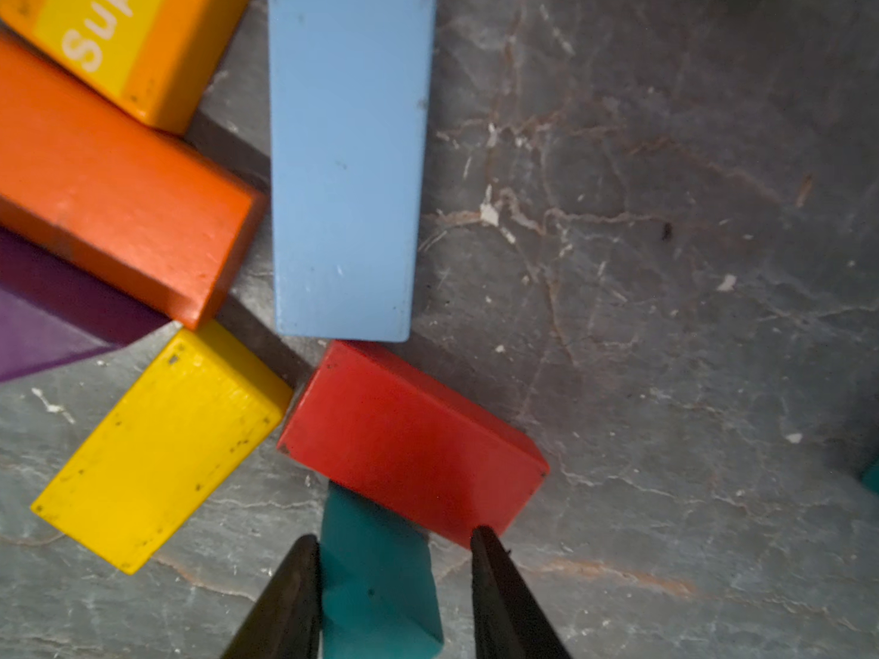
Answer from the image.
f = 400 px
how much do we shift the wrist sideways to center the fingers on the red bar seen at (407, 440)
(Unit: inches) Leave out the unit. Positive means left.
-0.1
In the direction the fingers point, how far is the yellow bar seen at (165, 446) ahead of the jaws, in inches? Leave out the unit.
0.3
Report fingertip-to-teal prism range. (Unit: inches) Leave out the unit.
0.5
Left or right: where is the orange bar seen at (67, 179) relative to the jaws?
left
Give the distance from the end effector fingertips to the light blue bar seen at (348, 167). (Unit: inches) Leave out the unit.
3.3
Lateral shift needed to align the end effector with the yellow bar seen at (165, 446), in inches? Leave out the unit. Positive means left.
+2.1
